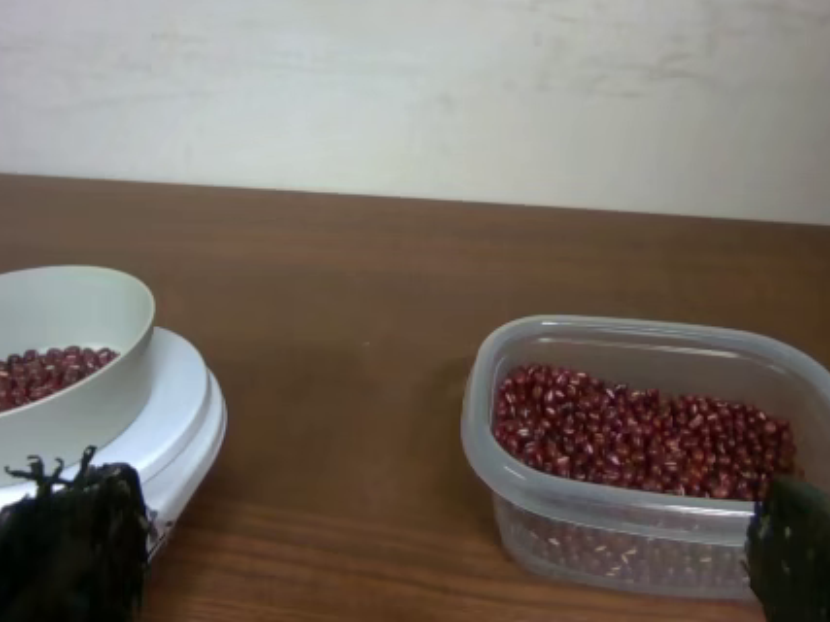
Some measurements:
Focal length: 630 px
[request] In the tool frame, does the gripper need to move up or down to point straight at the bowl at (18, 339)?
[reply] down
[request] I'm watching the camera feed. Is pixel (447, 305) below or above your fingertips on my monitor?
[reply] above
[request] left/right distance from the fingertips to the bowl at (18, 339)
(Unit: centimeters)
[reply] 23 left
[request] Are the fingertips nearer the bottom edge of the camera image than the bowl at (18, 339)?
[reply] yes
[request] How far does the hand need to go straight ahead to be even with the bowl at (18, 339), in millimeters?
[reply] 207
